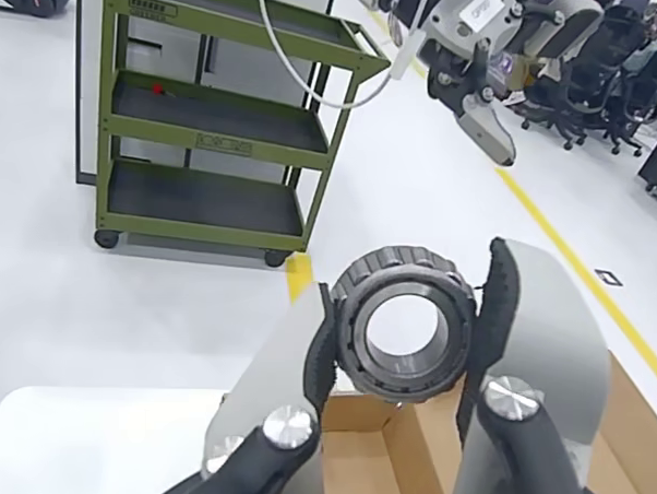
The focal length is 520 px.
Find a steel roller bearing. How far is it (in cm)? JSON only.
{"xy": [391, 272], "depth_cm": 12.0}
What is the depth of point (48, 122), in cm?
201.3
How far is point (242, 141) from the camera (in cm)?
145.2
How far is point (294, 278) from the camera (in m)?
1.734
